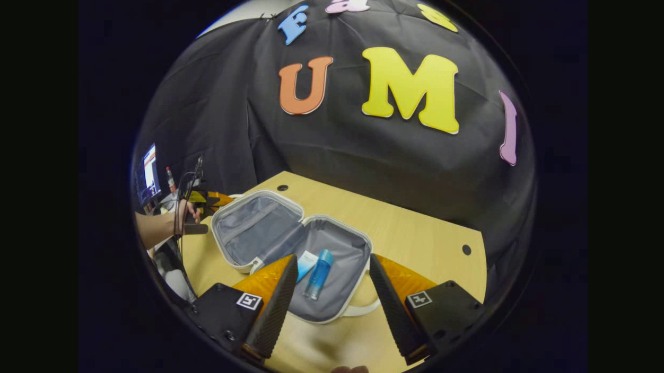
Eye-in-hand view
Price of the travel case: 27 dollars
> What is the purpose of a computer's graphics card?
A graphics card processes and renders images for display on a screen.
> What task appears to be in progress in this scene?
Items appear to be being packed into or removed from an open case.
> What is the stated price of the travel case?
27 dollars
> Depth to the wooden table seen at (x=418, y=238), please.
50.3 cm
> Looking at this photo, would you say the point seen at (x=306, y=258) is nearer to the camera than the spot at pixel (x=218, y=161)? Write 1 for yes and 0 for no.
1
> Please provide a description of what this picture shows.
A fisheye view shows two gripper fingers in front of an open grey case holding blue items on a light wooden table, with colourful letters on a black cloth behind it.
